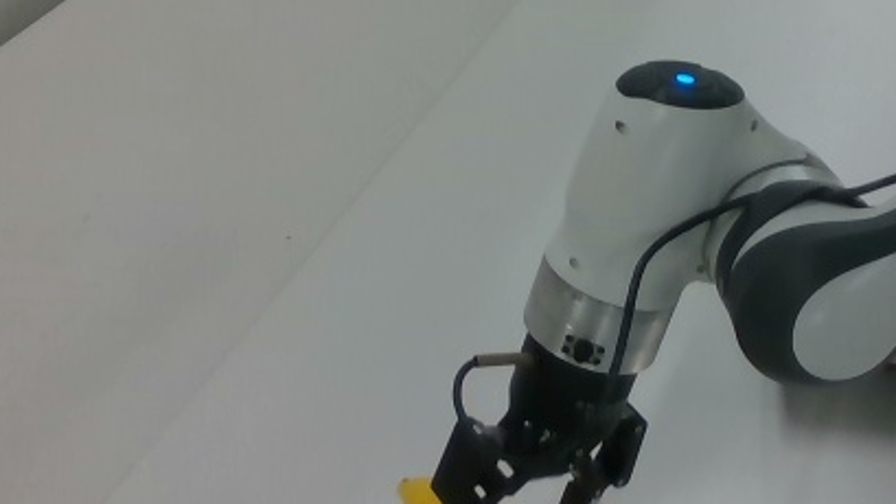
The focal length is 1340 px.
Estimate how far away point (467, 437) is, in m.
0.826
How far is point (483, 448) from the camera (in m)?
0.819
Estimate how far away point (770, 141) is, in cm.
76.7
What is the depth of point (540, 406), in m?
0.821
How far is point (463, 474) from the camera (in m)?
0.826
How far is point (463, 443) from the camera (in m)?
0.829
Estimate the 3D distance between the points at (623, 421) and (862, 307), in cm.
24.2
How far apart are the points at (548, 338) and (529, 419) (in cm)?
6.2
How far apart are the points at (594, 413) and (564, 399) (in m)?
0.022
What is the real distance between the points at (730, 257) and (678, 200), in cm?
4.5
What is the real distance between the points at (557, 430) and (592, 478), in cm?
8.3
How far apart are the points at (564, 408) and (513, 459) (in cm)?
5.6
